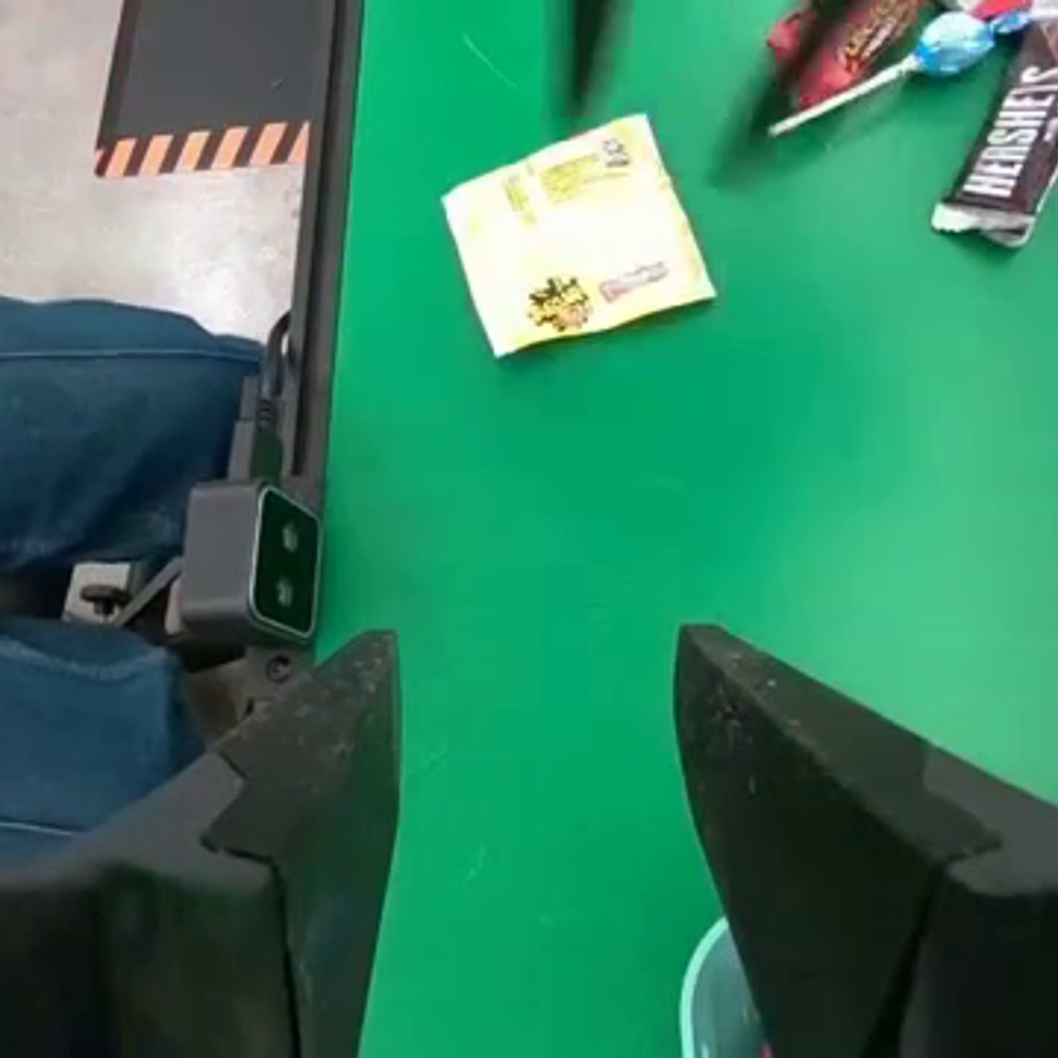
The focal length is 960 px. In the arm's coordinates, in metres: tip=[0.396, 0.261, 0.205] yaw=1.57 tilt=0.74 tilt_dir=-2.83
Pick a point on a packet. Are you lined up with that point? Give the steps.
Packet: pixel (580, 254)
Where the gripper would land if lowered straight down: (657, 794)
Gap right in the image ≈ -0.012 m
Gap up in the image ≈ 0.184 m
Image right, in the arm's axes = (cos(yaw), sin(yaw)) = (cos(1.57), sin(1.57)) = (0.001, 1.000)
Image up, in the arm's axes = (-sin(yaw), cos(yaw)) = (-1.000, 0.001)
Move = gap right · image right + gap up · image up = -0.012 · (0.001, 1.000) + 0.184 · (-1.000, 0.001) = (-0.184, -0.012) m
New position = tip + move = (0.396, 0.261) + (-0.184, -0.012) = (0.212, 0.249) m
Length of the move = √((-0.184)² + (-0.012)²) = 0.184 m
Lined up (within 0.02 m)? 0.184 ≥ 0.02, so no
